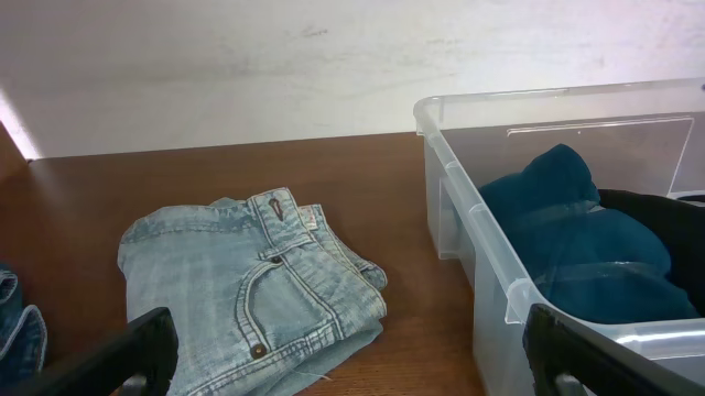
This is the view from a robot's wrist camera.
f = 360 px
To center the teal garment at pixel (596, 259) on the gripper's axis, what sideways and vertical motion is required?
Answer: Right: 17.1 cm, down: 7.5 cm
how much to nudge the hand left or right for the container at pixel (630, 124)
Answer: Right: 28.0 cm
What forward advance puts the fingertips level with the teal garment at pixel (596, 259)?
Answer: 13.5 cm
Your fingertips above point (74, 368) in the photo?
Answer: Yes
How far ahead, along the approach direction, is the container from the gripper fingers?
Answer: 28.3 cm
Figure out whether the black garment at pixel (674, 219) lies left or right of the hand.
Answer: Right
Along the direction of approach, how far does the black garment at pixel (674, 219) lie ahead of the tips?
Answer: 18.1 cm
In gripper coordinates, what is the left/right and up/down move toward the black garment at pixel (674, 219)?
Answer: Right: 26.2 cm, down: 6.9 cm
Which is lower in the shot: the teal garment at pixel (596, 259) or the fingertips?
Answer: The fingertips
